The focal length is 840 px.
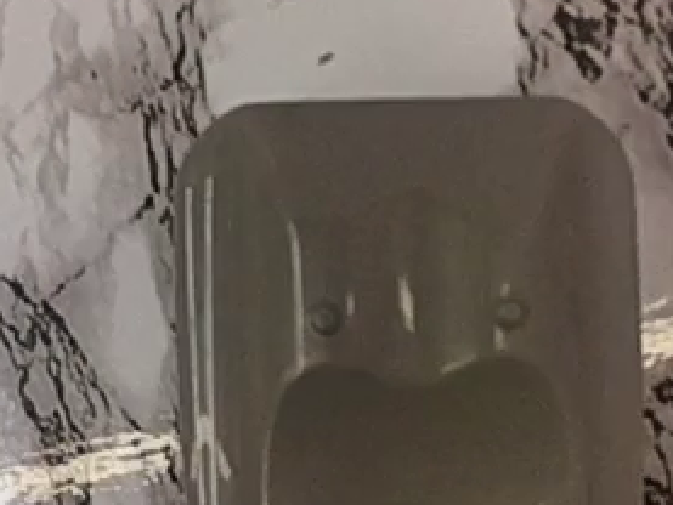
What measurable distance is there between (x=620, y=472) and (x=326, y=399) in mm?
30

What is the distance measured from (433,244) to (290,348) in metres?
0.017

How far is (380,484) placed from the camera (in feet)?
0.252

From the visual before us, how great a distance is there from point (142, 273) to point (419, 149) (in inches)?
1.76

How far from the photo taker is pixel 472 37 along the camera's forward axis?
0.105m

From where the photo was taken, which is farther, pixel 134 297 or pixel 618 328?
pixel 134 297

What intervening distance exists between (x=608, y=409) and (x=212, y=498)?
4.0 cm

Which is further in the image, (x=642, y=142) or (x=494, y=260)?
(x=642, y=142)

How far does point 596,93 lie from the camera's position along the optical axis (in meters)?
0.103

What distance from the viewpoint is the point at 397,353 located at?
7.8cm

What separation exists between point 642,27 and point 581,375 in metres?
0.051

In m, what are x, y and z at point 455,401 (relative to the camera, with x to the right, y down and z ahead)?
(0.011, 0.014, 0.077)

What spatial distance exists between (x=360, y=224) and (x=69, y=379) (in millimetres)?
51

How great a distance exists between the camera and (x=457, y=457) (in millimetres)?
77

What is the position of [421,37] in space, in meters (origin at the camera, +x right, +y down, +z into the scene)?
(0.011, -0.028, 0.106)

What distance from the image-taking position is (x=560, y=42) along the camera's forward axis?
10.4cm

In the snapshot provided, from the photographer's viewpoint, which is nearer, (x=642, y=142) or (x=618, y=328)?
(x=618, y=328)

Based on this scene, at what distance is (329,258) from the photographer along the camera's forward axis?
0.261ft

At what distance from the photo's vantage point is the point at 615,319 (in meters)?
0.080

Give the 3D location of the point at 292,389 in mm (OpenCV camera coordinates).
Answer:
(-4, 13, 78)

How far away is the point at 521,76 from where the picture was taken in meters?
0.104
